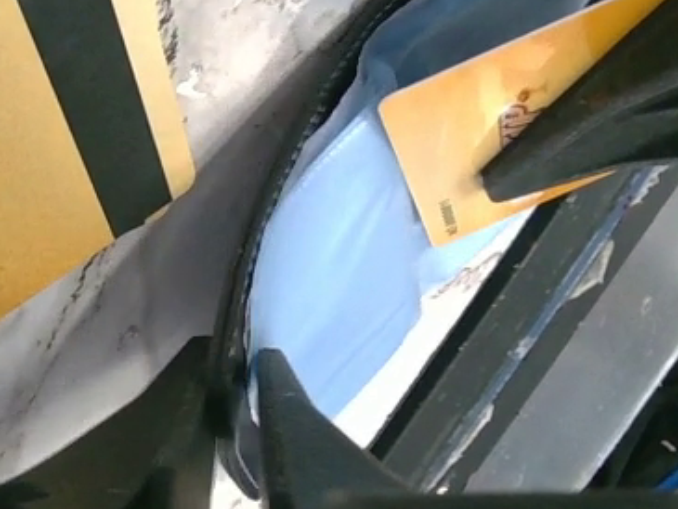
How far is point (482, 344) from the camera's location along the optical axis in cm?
31.8

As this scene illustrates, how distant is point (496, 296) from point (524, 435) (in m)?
0.18

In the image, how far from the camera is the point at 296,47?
140mm

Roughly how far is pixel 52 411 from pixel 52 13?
0.08 metres

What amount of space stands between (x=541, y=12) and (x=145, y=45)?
0.10 metres

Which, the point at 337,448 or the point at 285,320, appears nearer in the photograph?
the point at 337,448

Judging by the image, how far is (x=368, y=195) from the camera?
165 mm

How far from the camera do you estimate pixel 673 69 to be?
131 mm

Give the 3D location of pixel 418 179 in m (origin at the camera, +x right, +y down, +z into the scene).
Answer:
(0.018, -0.017, 0.171)

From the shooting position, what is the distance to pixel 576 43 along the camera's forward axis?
140 mm

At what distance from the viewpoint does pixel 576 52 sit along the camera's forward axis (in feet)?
0.47

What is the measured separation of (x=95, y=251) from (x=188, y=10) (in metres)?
0.04

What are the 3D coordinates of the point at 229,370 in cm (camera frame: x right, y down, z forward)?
(-2.2, 2.3, 14.1)

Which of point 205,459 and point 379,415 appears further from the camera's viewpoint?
point 379,415

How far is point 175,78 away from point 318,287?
62 mm

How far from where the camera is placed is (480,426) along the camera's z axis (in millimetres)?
360

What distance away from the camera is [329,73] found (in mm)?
147

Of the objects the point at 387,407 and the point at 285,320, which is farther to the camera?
the point at 387,407

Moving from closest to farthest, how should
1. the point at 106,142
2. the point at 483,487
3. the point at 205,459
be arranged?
the point at 106,142
the point at 205,459
the point at 483,487

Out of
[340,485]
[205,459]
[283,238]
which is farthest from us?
[283,238]

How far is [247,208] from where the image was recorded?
152 millimetres

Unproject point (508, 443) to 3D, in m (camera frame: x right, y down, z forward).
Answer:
(0.097, 0.109, 0.428)
